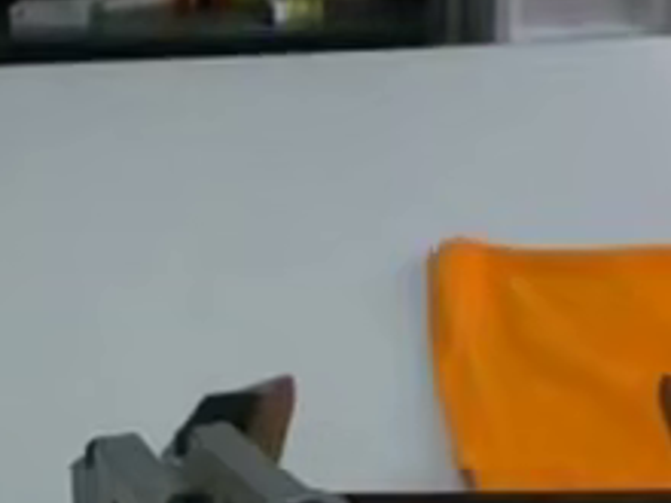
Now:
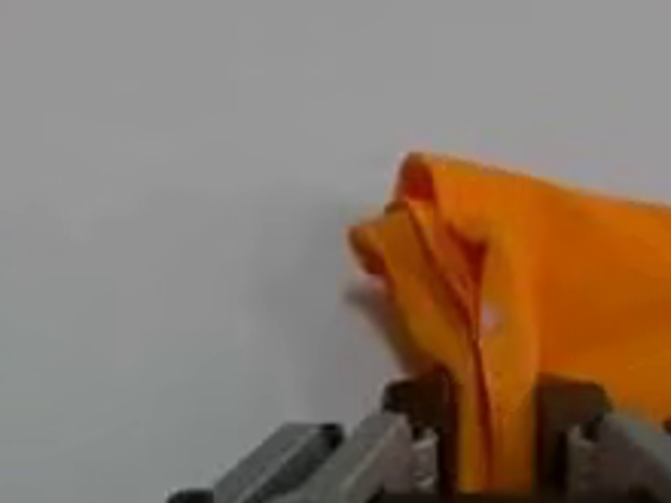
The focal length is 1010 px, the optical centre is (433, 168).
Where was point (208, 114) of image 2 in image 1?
[336, 475]
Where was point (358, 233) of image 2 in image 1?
out of view
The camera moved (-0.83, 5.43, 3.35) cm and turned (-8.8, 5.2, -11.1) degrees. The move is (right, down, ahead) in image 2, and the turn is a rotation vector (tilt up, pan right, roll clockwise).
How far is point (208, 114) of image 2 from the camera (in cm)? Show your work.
In image 1: (336, 475)
Lens distortion: small
With the camera's turn undone = (336, 475) rotated by (8.8, -5.2, 11.1) degrees = (206, 284)
Disparity in y = 284 - 114 = 170 px
Pixels from centre = 284 - 168 = 116 px
Depth = (focal length × move down - pixels from centre × move ahead) / disparity = (1010 × 5.43 - 116 × 3.35) / 170 = (5484.3 - 388.6) / 170 = 5095.7 / 170 = 30.0 cm
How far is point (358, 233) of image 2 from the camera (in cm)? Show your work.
In image 1: out of view, so can't triangulate
Depth ≈ 25.4 cm
